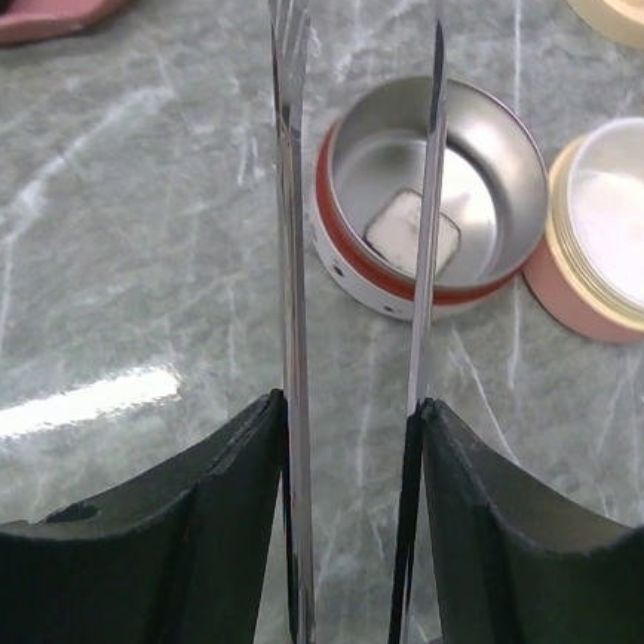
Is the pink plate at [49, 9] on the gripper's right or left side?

left

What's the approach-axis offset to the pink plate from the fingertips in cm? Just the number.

23.3

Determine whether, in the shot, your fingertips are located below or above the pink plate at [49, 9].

below

